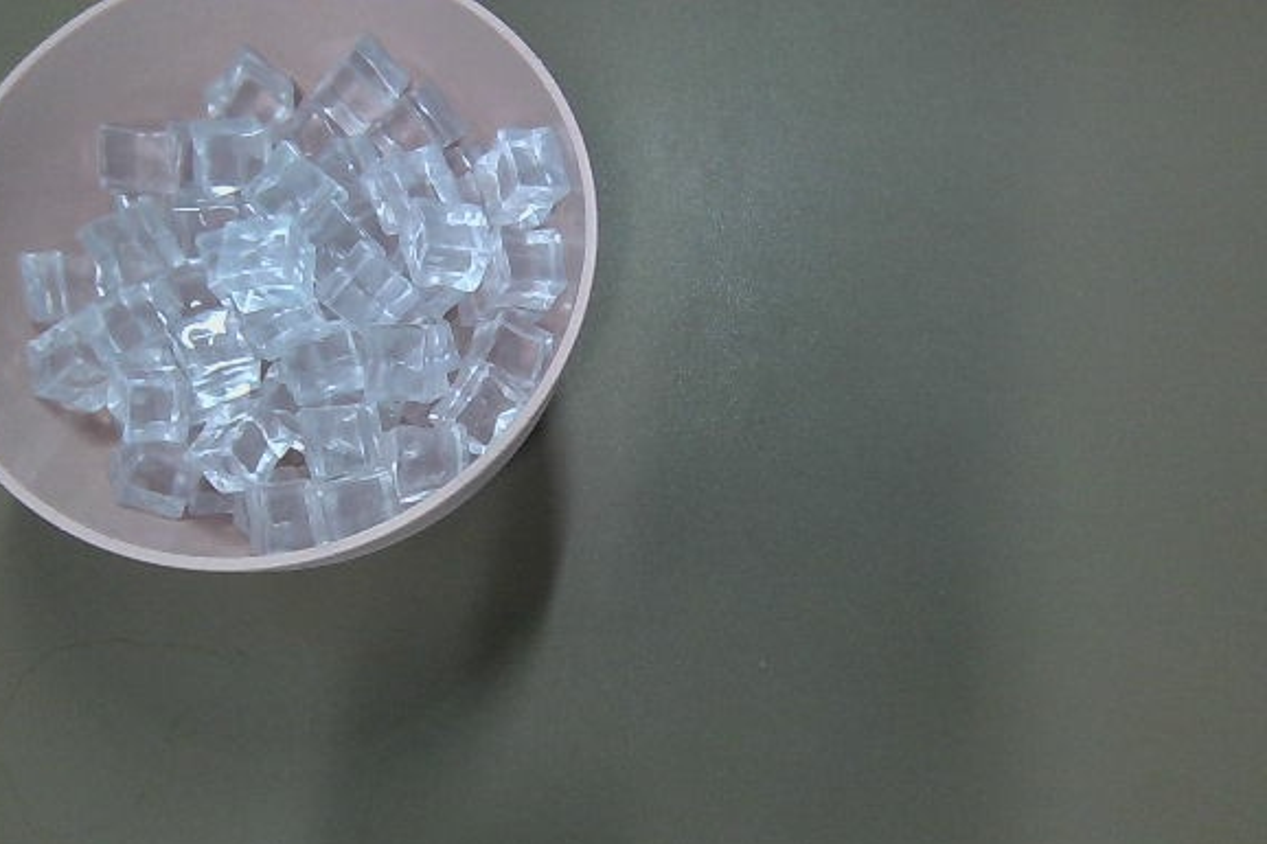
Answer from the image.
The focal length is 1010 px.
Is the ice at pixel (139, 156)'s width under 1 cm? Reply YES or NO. NO
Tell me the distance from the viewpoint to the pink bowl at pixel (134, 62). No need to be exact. 34 cm
